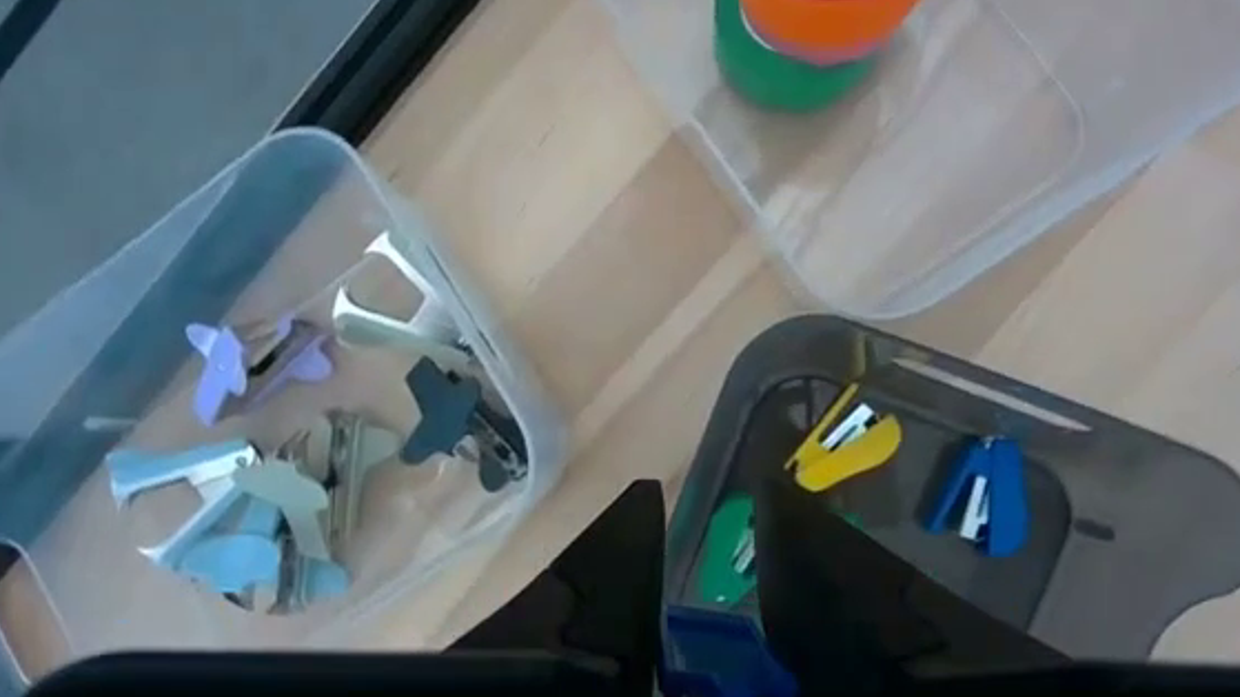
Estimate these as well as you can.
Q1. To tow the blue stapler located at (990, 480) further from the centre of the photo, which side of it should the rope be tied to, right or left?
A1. right

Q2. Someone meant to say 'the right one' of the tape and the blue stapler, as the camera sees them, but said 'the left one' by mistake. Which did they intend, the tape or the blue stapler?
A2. the blue stapler

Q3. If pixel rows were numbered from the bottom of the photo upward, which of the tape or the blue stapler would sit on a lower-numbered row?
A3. the blue stapler

